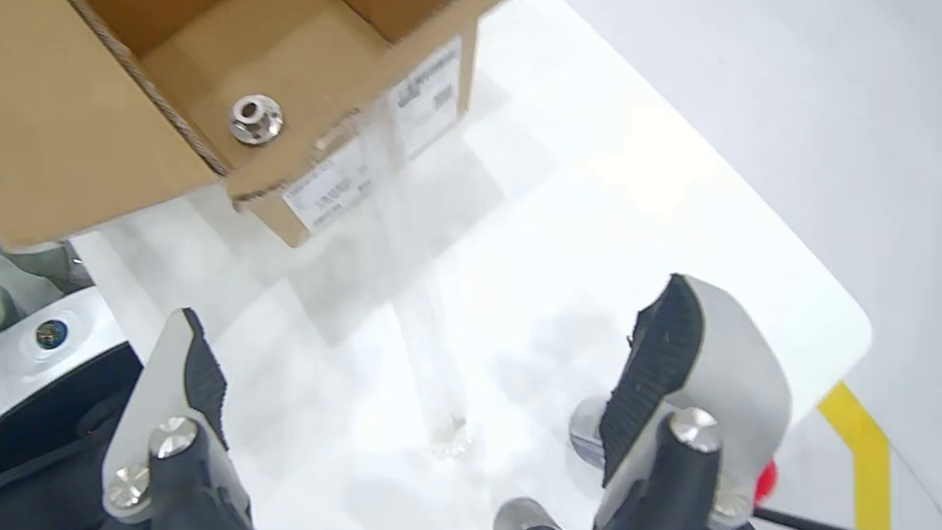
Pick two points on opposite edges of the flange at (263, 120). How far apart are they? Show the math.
Actual size ≈ 5.2 cm
Endpoints: (229, 120), (283, 120)
Size in the image = 283 - 229 = 54 px
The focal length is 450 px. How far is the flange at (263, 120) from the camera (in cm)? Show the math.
Distance = focal length * actual size / size in the image = 450 * 5.2 / 54 = 43.3 cm
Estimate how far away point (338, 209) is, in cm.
43.3
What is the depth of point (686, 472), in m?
0.066
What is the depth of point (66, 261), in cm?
80.7
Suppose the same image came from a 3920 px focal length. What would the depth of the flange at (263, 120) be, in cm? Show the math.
Distance = focal length * actual size / size in the image = 3920 * 5.2 / 54 = 377.5 cm
